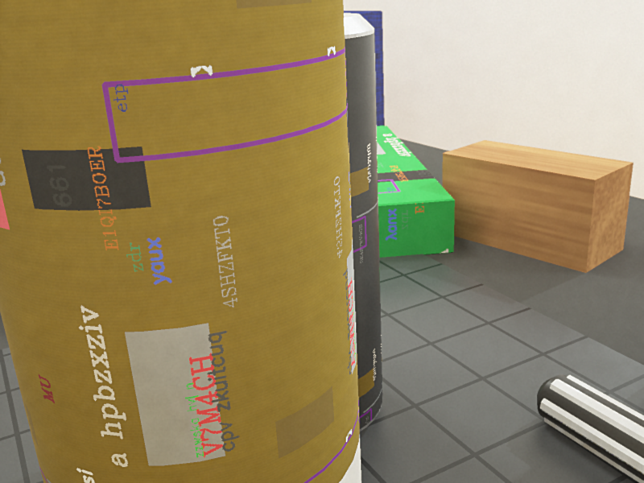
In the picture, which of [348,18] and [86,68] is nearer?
[86,68]

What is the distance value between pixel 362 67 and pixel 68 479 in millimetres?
124

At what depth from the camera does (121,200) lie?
104mm

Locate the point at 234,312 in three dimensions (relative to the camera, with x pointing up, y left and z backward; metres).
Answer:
(-0.012, 0.015, -0.115)

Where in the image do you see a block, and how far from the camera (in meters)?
(539, 201), 0.346 meters

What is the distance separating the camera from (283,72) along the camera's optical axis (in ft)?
0.35

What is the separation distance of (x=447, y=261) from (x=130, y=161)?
0.28 m

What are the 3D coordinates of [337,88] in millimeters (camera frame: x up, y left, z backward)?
(28, -3, -123)

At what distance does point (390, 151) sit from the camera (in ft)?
1.53

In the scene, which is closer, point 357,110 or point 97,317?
point 97,317

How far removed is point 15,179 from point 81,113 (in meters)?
0.02

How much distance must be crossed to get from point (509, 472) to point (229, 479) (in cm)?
11.1

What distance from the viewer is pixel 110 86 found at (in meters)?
0.10

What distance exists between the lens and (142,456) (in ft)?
0.40

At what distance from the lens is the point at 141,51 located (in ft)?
0.32

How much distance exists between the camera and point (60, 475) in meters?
0.13

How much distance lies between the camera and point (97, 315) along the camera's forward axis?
11.2 centimetres
